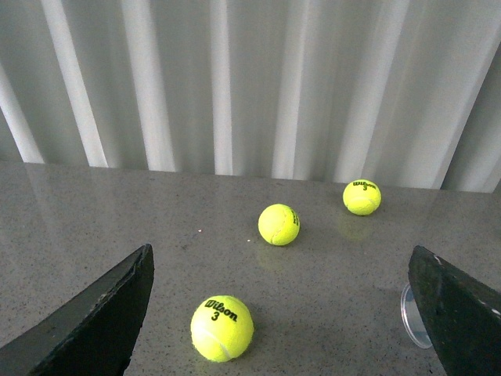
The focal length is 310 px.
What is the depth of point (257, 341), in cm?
36.7
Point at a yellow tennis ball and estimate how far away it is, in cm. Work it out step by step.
Pixel: (221, 321)
Endpoints: (191, 329), (253, 329)
Size in pixels = 253 - 191 = 62 px
Real size ≈ 6.6 cm
Distance from the camera = focal length * real size / size in pixels = 310 * 6.6 / 62 = 33.0 cm
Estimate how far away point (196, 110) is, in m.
0.67
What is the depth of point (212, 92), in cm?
62.9
